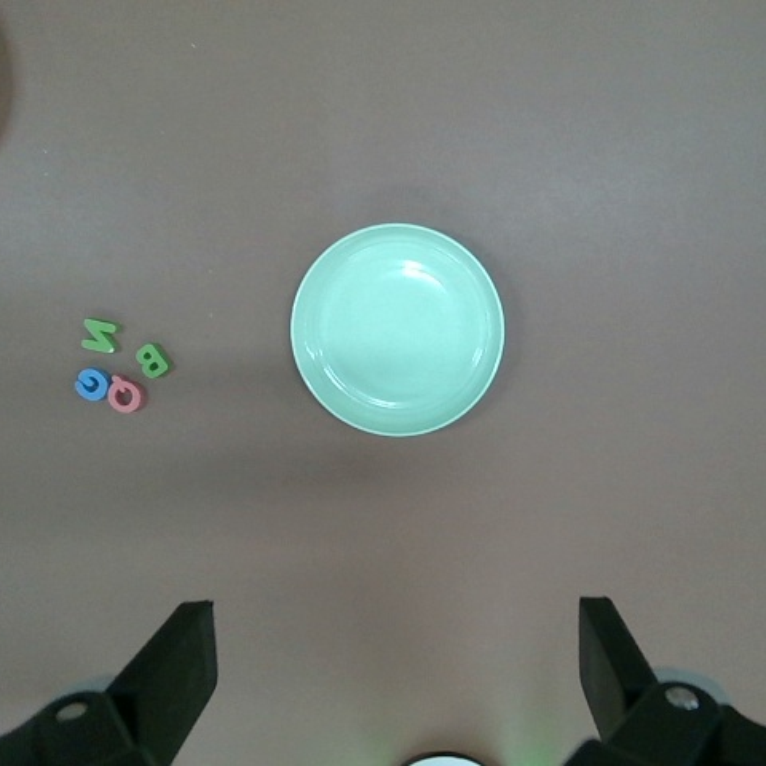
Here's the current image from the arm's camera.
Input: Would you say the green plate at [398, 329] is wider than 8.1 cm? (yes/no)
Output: yes
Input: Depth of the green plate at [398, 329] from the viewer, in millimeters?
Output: The depth is 595 mm.
